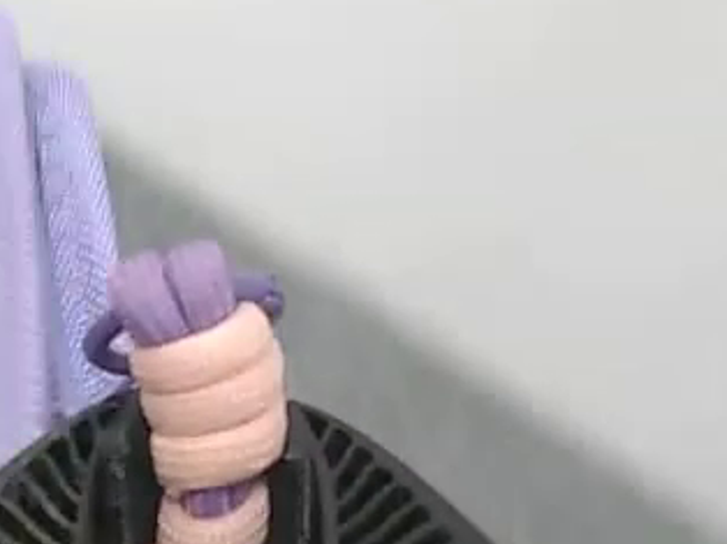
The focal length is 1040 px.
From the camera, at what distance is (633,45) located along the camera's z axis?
0.459 metres

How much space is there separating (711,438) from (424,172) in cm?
21.2

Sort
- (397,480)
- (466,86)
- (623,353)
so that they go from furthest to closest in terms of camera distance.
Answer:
(623,353) > (466,86) > (397,480)

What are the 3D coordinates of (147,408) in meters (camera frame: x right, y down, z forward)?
(-0.024, 0.015, 0.114)

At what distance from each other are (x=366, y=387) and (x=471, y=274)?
0.080 meters

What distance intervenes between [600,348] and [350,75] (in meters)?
0.192

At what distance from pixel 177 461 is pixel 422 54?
378 millimetres

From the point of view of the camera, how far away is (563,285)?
527 millimetres

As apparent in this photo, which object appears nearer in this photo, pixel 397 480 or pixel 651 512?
pixel 397 480

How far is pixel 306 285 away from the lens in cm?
52.7

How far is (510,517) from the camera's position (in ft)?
1.632

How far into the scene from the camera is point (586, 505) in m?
0.540

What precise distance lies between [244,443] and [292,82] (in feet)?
1.257

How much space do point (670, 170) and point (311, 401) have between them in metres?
0.195

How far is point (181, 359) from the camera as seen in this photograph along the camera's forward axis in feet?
0.361

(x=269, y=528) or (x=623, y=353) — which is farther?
(x=623, y=353)

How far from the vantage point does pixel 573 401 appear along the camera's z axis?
1.843ft

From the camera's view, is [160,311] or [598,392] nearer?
[160,311]

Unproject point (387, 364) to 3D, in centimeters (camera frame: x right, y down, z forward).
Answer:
(1.2, 4.6, 52.2)

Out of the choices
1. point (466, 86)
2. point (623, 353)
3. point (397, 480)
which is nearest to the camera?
point (397, 480)

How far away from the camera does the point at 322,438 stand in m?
0.119

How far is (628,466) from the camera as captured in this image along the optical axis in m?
0.577

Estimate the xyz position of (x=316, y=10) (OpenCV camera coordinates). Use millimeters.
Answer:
(-21, -117, 462)
